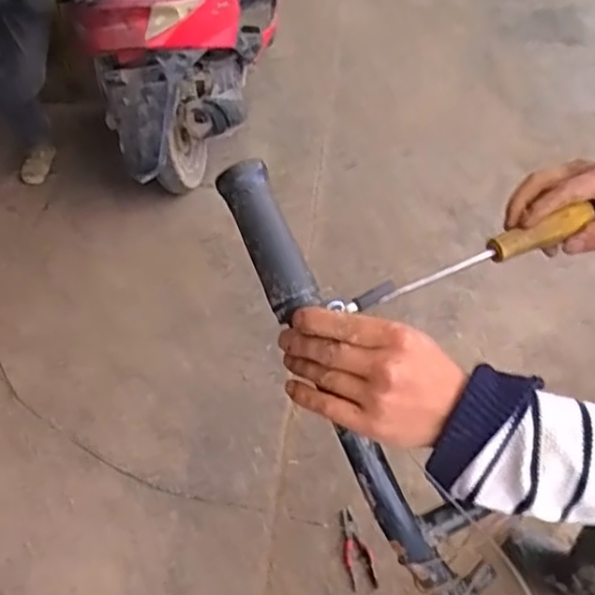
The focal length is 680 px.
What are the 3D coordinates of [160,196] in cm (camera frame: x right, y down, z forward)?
(-54.6, -40.2, 266.0)

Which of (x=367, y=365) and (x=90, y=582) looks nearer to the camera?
(x=367, y=365)

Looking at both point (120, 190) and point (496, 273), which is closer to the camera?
point (496, 273)

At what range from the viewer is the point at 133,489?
1.663 m

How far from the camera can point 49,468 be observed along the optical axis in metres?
1.672

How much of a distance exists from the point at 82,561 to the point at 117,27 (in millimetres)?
1680

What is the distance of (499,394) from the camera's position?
0.452 metres

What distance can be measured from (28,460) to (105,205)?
1209 millimetres

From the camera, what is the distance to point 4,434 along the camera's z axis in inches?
68.33

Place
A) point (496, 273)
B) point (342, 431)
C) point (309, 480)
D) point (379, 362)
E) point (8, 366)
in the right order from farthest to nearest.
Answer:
point (496, 273), point (8, 366), point (309, 480), point (342, 431), point (379, 362)

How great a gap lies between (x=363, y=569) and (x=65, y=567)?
682mm

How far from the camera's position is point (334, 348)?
0.445 meters

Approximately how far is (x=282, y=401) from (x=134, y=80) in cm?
131.4

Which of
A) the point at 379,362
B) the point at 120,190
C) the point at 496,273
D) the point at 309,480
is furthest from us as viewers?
the point at 120,190

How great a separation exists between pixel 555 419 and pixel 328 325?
158mm

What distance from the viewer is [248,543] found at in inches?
62.26

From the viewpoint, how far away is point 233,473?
1.728 m

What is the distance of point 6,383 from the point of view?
186.1cm

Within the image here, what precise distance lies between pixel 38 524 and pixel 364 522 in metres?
0.780

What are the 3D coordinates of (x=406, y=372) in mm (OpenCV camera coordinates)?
(67, 47, 430)

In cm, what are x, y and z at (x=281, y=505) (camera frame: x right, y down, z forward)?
(-4.2, 51.2, 166.8)

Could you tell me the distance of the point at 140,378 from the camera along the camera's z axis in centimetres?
194.5

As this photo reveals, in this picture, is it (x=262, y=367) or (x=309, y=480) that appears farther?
(x=262, y=367)
